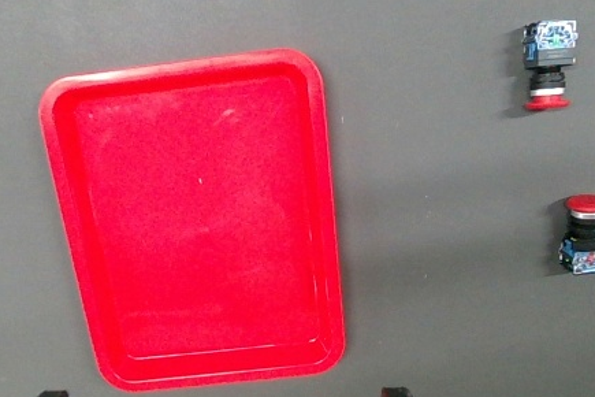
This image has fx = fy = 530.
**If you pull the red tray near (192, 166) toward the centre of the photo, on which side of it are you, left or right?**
right

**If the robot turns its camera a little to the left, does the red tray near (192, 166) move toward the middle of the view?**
yes

